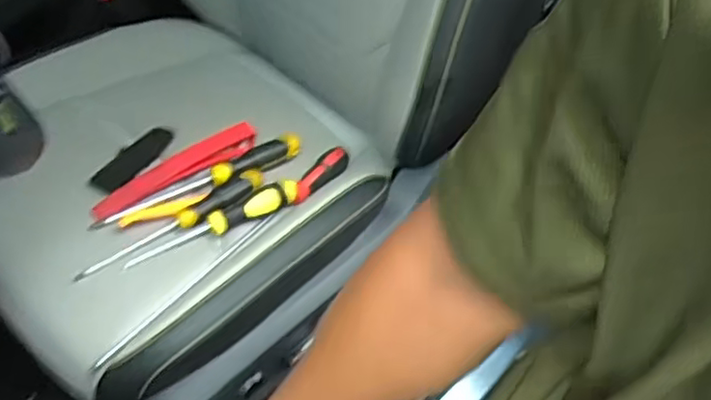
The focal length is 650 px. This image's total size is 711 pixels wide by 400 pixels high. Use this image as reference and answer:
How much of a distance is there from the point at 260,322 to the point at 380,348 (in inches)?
15.59

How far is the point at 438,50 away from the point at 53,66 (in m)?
0.528

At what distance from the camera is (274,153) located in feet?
2.778

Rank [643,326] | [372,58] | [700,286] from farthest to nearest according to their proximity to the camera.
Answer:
1. [372,58]
2. [643,326]
3. [700,286]

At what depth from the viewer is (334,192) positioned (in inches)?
32.10

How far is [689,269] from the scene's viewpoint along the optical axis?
19.1cm

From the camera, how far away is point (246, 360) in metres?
0.760

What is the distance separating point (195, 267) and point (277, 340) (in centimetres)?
13.1

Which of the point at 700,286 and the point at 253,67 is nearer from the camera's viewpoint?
the point at 700,286

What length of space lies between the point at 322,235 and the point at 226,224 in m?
0.112

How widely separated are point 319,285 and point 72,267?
27.6 cm

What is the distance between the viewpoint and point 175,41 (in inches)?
38.54

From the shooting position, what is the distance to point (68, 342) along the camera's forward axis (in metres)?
0.678

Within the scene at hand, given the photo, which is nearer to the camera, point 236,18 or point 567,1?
point 567,1

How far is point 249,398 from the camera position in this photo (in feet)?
2.638

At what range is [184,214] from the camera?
759 mm

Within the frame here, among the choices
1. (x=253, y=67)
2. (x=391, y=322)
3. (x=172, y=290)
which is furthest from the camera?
(x=253, y=67)

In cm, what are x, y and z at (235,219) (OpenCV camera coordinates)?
(-14.1, 2.3, 76.8)

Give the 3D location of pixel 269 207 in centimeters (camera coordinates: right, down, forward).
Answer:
(-10.2, 0.9, 77.1)

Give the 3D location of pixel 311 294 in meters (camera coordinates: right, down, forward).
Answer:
(-0.052, 0.112, 0.779)

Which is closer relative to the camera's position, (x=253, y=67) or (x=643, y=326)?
(x=643, y=326)

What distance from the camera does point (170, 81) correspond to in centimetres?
94.1

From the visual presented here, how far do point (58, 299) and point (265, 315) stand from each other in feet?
0.733
